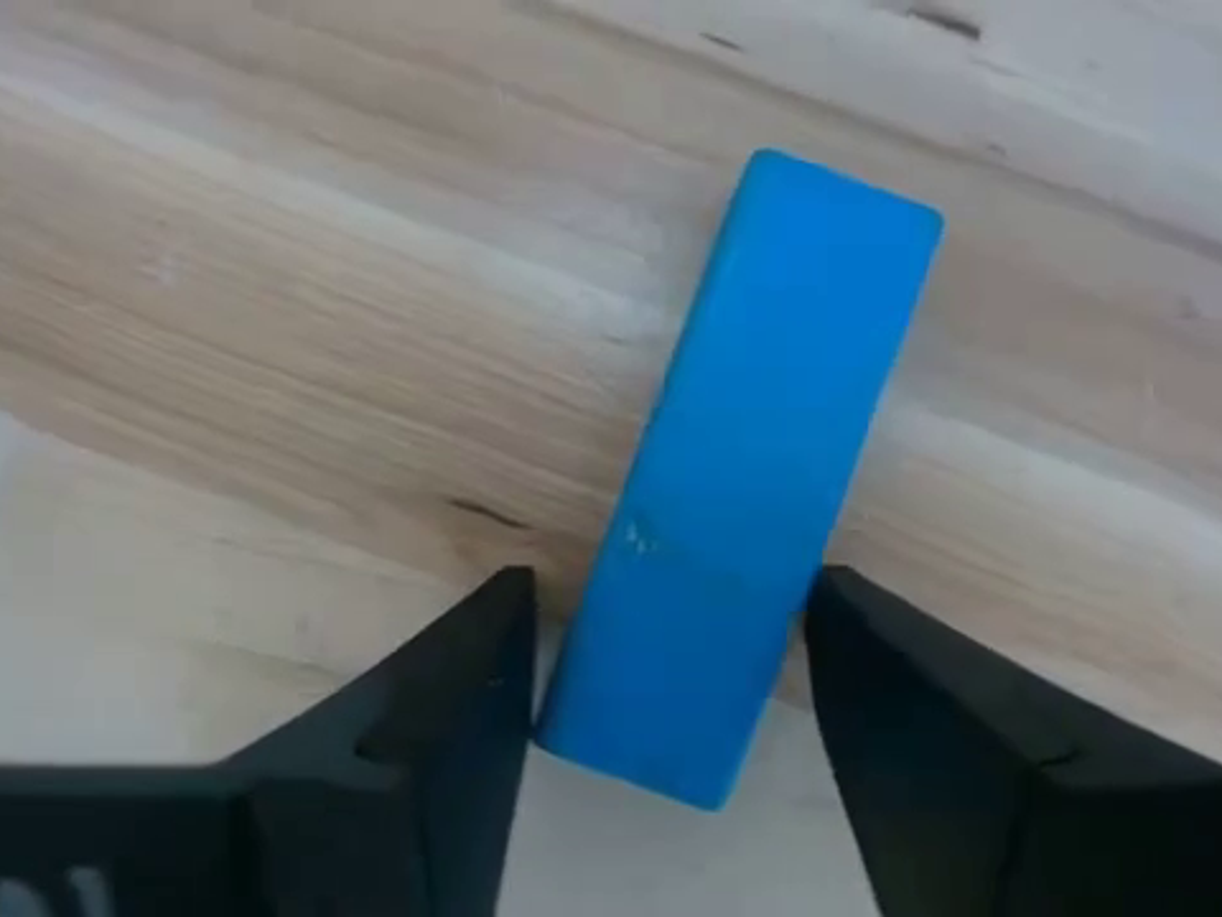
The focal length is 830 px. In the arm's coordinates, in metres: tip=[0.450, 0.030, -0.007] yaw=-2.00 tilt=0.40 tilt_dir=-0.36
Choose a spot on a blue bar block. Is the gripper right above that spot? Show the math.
Blue bar block: pixel (739, 477)
Spot straight below the gripper: (675, 606)
Error right in the image ≈ 0.006 m
Error up in the image ≈ 0.017 m
Image right, in the arm's axes = (cos(yaw), sin(yaw)) = (cos(-2.00), sin(-2.00)) = (-0.416, -0.909)
Image up, in the arm's axes = (-sin(yaw), cos(yaw)) = (0.909, -0.416)
Move = error right · image right + error up · image up = 0.006 · (-0.416, -0.909) + 0.017 · (0.909, -0.416) = (0.013, -0.013) m
New position = tip + move = (0.450, 0.030) + (0.013, -0.013) = (0.463, 0.017) m
Length of the move = √(0.013² + (-0.013)²) = 0.018 m
Lined up (within 0.02 m)? 0.018 < 0.02, so yes
